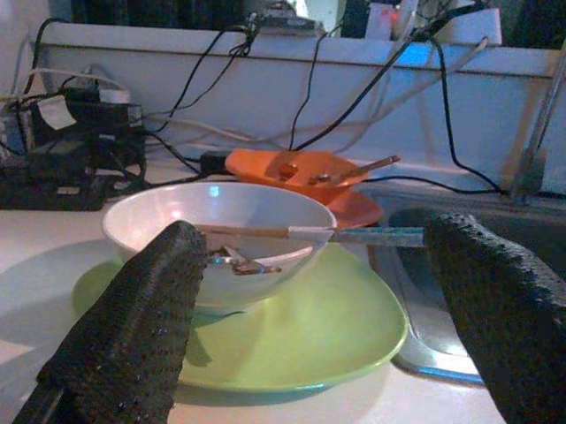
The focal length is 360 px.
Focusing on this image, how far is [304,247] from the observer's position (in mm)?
241

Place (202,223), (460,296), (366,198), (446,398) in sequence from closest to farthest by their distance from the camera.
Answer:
1. (460,296)
2. (446,398)
3. (202,223)
4. (366,198)

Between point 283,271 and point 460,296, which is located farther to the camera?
point 283,271

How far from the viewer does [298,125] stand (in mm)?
629

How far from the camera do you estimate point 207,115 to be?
65.4cm

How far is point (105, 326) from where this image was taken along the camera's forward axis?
0.061 metres

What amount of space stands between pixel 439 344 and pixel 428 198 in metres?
0.374

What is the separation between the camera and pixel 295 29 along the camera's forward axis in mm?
550

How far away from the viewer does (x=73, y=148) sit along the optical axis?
17.15 inches

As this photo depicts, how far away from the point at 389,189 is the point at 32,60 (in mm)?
700

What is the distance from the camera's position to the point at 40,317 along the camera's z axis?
0.253 m

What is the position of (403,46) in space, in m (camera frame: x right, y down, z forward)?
(0.181, -0.257, 0.551)

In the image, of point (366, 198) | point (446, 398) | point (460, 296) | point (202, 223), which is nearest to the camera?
point (460, 296)

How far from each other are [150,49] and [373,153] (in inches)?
17.20

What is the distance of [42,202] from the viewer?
0.432 m

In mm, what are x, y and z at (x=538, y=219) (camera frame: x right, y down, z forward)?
(384, 11, 544)

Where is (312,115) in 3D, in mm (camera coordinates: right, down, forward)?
(45, -168, 618)

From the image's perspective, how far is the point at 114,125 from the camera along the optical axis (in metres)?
0.598

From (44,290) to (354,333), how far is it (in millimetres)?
242

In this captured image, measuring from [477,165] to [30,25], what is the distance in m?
0.843

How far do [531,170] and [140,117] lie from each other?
65.8cm

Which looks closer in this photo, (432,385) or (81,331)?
(81,331)

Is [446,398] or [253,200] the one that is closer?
[446,398]
